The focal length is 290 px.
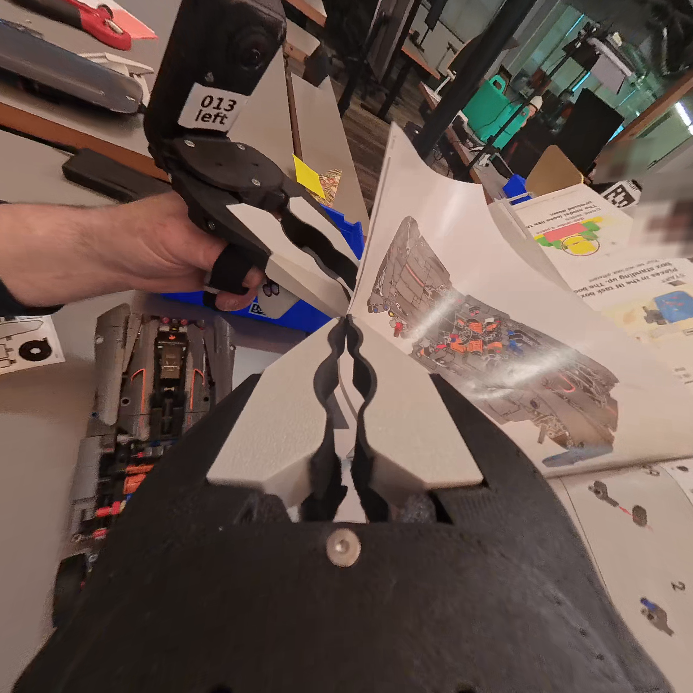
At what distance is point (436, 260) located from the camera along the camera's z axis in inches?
7.27

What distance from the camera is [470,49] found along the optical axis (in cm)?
218.2

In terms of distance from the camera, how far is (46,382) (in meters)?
0.291

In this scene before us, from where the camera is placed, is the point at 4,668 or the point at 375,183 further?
the point at 375,183

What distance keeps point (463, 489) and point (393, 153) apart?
156 mm

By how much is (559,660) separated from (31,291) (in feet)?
1.040

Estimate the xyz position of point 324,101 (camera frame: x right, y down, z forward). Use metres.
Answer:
(-0.070, -0.784, 0.930)

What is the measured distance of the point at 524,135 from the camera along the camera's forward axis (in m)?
2.545

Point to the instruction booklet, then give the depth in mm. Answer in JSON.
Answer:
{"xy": [619, 525], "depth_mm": 167}

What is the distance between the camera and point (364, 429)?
75 millimetres

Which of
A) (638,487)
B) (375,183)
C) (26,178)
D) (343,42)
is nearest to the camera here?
(638,487)

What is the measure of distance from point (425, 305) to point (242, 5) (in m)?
0.169

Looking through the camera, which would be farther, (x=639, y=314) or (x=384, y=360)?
(x=639, y=314)

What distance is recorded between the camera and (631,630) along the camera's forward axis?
0.504ft

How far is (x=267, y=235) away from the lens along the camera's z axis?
16.9 centimetres

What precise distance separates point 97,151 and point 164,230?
41.5 centimetres

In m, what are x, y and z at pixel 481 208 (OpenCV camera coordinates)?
(0.092, -0.094, 0.199)

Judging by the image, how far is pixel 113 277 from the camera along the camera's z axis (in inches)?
8.65
